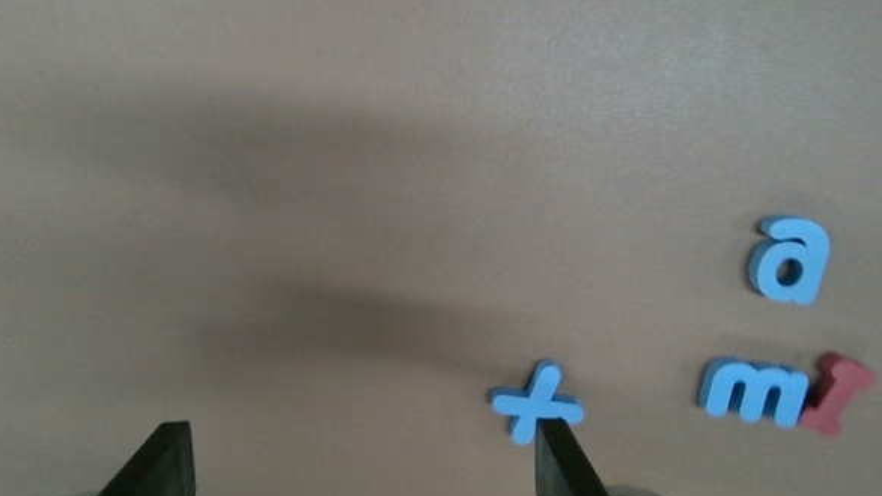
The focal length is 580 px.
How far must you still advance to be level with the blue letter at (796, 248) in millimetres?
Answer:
57 mm
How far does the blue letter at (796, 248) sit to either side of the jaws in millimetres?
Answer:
159 mm to the right
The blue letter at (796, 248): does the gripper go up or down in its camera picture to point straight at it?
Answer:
Up
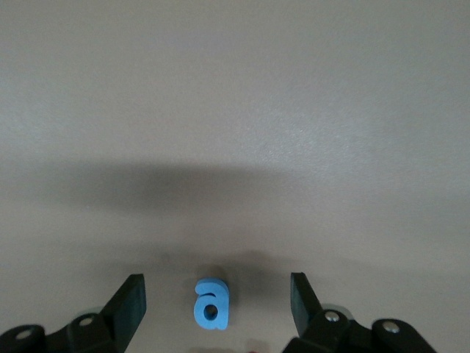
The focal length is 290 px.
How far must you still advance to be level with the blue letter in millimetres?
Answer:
32 mm
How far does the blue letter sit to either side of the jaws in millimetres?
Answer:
7 mm to the left
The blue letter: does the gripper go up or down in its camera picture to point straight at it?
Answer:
Down
